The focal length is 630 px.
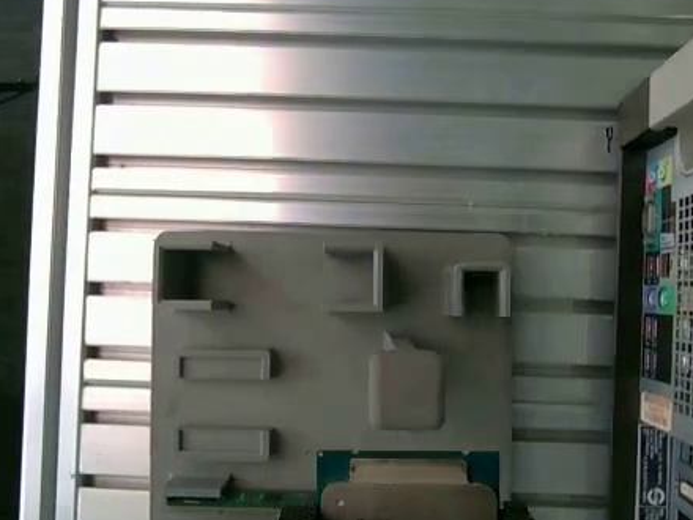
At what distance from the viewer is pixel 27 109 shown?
1.300 meters

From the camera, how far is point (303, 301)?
38.0 centimetres

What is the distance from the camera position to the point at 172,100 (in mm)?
401

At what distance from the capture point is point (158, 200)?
1.302 feet

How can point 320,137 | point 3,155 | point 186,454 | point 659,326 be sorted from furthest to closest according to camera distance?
point 3,155 → point 320,137 → point 186,454 → point 659,326

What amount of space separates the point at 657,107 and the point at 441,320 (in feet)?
0.540

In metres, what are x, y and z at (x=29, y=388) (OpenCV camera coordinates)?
(-0.198, 0.080, 0.393)

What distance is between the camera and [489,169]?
386mm

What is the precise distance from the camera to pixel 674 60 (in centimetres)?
30.0

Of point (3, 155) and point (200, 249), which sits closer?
point (200, 249)

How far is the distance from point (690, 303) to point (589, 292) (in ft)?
0.257

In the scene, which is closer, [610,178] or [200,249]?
[200,249]

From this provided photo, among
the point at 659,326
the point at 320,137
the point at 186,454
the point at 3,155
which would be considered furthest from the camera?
the point at 3,155

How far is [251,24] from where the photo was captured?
0.400m

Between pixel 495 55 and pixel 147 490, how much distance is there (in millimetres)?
346

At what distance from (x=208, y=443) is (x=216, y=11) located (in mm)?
266

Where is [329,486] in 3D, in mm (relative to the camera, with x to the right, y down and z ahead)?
(-4, 54, 149)

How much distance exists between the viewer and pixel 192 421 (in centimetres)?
37.7

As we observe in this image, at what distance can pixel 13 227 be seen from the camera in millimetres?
1286

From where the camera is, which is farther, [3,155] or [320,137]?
[3,155]

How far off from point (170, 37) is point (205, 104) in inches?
1.93

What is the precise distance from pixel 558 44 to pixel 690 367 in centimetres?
21.1

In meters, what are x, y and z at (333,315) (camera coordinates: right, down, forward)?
(-0.008, 0.034, 0.378)
